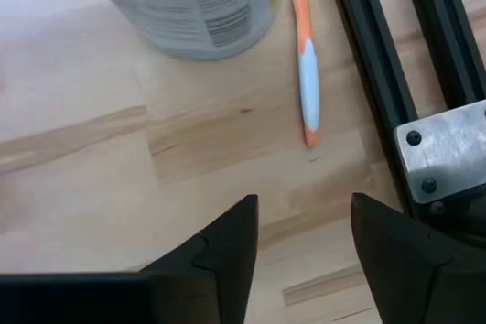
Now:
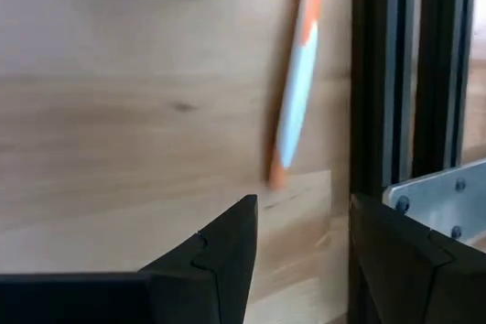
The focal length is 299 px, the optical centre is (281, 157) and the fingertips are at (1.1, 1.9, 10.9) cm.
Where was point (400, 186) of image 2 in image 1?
[407, 123]
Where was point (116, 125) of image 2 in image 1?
[213, 127]
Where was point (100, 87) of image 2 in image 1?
[202, 111]
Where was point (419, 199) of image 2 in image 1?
[435, 131]
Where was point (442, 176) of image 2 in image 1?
[462, 108]
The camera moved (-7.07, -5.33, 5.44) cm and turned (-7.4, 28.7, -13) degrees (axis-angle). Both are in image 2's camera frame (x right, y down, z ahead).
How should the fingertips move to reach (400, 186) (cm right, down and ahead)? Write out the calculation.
In image 1: (407, 123)
Lens distortion: small
Without the rotation = (407, 123) rotated by (7.4, -28.7, 13) degrees = (261, 98)
Shift in x = 261 - 400 = -139 px
Pixels from centre = 261 - 281 = -20 px
Depth = (focal length * move right - pixels from centre * move ahead) / shift = (299 * (-7.07) - (-20) * 5.44) / (-139) = (-2113.93 - (-108.8)) / (-139) = -2005.13 / (-139) = 14.4 cm
Right of the camera = (x - centre x) * depth / focal length = (400 - 281) * 14.4 / 299 = 5.7 cm
Down from the camera = (y - centre y) * depth / focal length = (186 - 157) * 14.4 / 299 = 1.4 cm
From the fingertips = (right, down, depth) - fingertips = (5.7, 1.4, 14.4) - (1.1, 1.9, 10.9) = (4.6, -0.5, 3.5) cm
Between the fingers? no
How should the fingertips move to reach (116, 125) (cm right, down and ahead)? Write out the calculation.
In image 1: (213, 127)
Lens distortion: small
Without the rotation = (213, 127) rotated by (7.4, -28.7, 13) degrees = (31, 31)
Shift in y = 31 - 125 = -94 px
Pixels from centre = 31 - 157 = -126 px
Depth = (focal length * move down - pixels from centre * move ahead) / shift = (299 * (-5.33) - (-126) * 5.44) / (-94) = (-1593.67 - (-685.44)) / (-94) = -908.23 / (-94) = 9.7 cm
Right of the camera = (x - centre x) * depth / focal length = (116 - 281) * 9.7 / 299 = -5.4 cm
Down from the camera = (y - centre y) * depth / focal length = (125 - 157) * 9.7 / 299 = -1.0 cm
From the fingertips = (right, down, depth) - fingertips = (-5.4, -1.0, 9.7) - (1.1, 1.9, 10.9) = (-6.5, -2.9, -1.2) cm
Between the fingers? no
